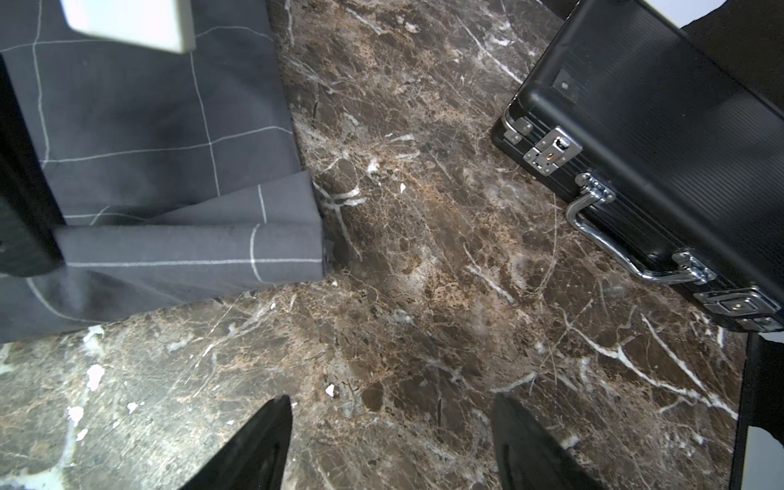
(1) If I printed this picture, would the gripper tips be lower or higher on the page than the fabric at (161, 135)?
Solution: Lower
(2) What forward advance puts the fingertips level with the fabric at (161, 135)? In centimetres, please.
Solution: Approx. 15.5 centimetres
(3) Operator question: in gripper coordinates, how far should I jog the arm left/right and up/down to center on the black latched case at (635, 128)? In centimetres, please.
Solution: 20.3 centimetres right, then 7.1 centimetres up
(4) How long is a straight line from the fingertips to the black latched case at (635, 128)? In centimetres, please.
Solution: Approx. 28.3 centimetres
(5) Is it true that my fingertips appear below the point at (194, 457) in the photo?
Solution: No
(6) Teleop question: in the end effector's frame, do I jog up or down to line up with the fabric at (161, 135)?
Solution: Up
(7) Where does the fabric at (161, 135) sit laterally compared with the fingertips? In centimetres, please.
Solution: 17.1 centimetres left
